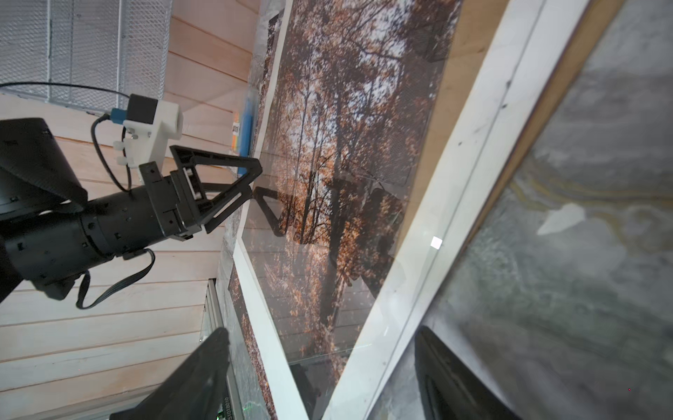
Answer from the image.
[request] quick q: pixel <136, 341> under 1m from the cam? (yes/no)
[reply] Yes.
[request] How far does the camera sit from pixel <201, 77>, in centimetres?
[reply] From the viewpoint of this photo, pixel <201, 77> is 47.0cm away.
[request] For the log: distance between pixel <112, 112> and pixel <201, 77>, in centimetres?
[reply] The distance separating pixel <112, 112> and pixel <201, 77> is roughly 27.0cm.
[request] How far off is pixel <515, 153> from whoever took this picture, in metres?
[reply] From the lens, pixel <515, 153> is about 0.086m away.
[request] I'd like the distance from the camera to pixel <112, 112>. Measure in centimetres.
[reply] The camera sees pixel <112, 112> at a depth of 24.5cm.
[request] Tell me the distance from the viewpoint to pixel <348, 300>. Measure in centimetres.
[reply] The distance from the camera to pixel <348, 300> is 15.1cm.
